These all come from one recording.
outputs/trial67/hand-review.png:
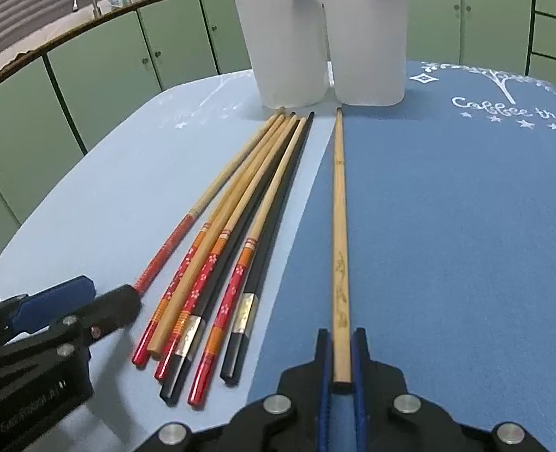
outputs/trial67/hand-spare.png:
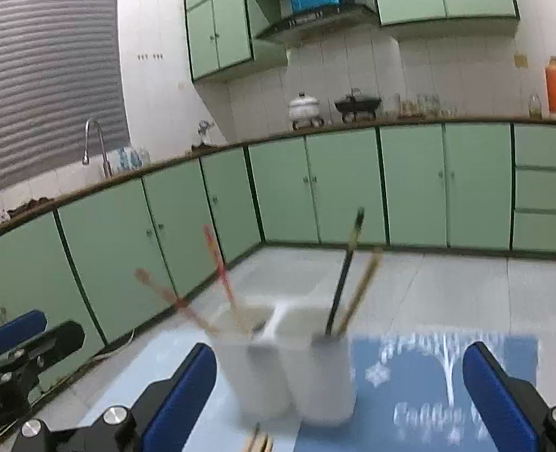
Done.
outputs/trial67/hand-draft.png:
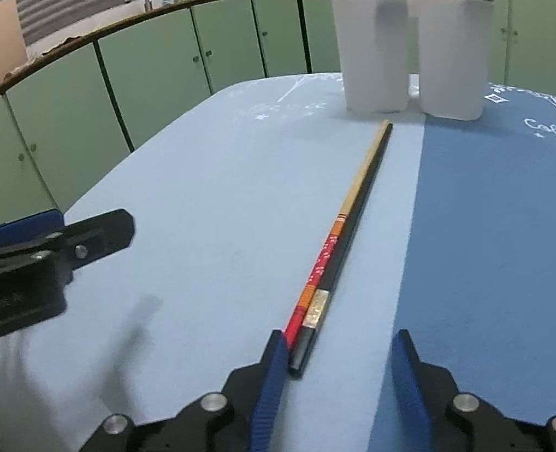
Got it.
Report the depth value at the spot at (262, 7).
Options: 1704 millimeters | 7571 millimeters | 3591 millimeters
1704 millimeters
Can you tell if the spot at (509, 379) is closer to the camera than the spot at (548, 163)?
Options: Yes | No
Yes
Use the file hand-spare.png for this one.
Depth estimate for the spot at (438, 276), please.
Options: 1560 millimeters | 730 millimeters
1560 millimeters
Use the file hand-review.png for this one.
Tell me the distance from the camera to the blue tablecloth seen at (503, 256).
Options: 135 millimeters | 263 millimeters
135 millimeters
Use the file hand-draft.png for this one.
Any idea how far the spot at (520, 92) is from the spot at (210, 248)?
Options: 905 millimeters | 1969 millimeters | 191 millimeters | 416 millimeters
416 millimeters
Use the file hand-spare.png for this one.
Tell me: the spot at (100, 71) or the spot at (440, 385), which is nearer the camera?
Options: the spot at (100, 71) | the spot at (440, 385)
the spot at (440, 385)
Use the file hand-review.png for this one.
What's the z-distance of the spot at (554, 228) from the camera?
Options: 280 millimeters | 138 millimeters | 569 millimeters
138 millimeters
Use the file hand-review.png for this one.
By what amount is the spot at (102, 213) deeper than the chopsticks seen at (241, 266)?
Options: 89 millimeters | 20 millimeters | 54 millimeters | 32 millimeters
89 millimeters
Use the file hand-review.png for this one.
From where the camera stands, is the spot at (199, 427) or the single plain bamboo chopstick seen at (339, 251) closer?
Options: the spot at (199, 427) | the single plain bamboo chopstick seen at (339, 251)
the spot at (199, 427)
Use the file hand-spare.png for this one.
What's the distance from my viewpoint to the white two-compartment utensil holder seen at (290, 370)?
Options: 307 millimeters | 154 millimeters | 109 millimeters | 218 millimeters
307 millimeters
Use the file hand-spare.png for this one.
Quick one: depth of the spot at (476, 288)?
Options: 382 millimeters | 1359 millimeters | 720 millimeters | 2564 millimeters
1359 millimeters
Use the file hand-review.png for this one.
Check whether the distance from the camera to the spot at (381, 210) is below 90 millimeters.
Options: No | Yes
No
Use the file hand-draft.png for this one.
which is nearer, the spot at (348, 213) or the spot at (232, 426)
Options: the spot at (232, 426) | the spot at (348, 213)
the spot at (232, 426)
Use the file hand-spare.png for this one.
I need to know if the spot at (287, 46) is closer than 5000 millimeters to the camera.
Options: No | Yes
Yes
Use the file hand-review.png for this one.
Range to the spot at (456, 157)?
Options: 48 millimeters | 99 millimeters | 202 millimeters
202 millimeters
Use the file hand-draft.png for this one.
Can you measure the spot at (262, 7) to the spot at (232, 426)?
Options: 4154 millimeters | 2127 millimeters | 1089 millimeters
2127 millimeters
